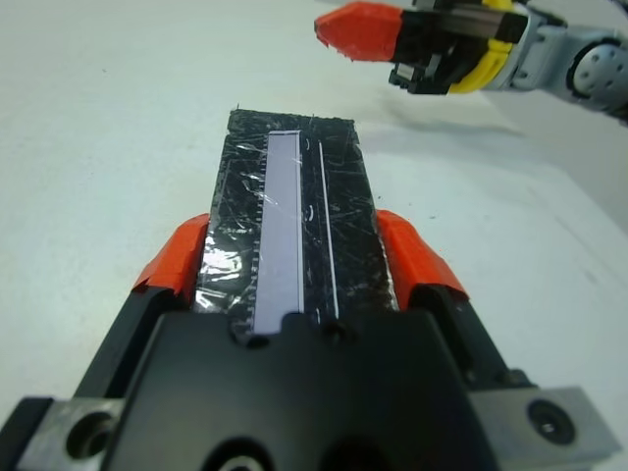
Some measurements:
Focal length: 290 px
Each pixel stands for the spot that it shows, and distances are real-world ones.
I want to know how far the point at column 368, row 261 is from the point at column 416, row 171. Roughly is fine. Tell me briefly.
Answer: About 11 centimeters, straight-line.
I want to know how far the point at column 321, row 75 is from the point at column 598, row 219. Roughly is fine. Tell me briefly.
Answer: Estimated: 24 centimeters.
Work out how far the point at column 91, row 193 is from the camera's viewpoint. Roughly is fine. Tell me briefly.
Answer: Around 13 centimeters.
Which of the point at column 321, row 75 and the point at column 63, row 326 is at the greater distance from the camera? Tell me briefly.
Answer: The farther one is the point at column 321, row 75.
Relative to the camera, is the point at column 451, row 288 nearer than the point at column 368, row 261? (Y/N)
Answer: Y.
9 centimeters — is the point at column 598, row 219 closer than that to the camera? (Y/N)
Answer: N.
If I'm looking through this camera, how far away is the point at column 416, row 171? Roughly is fine. Tell me briefly.
Answer: 19 centimeters from the camera.
What's the as-the-crow-flies distance from the point at column 63, row 326 to the point at column 91, row 193? Roughly is fine. Tell me briefly.
Answer: Roughly 6 centimeters in a straight line.
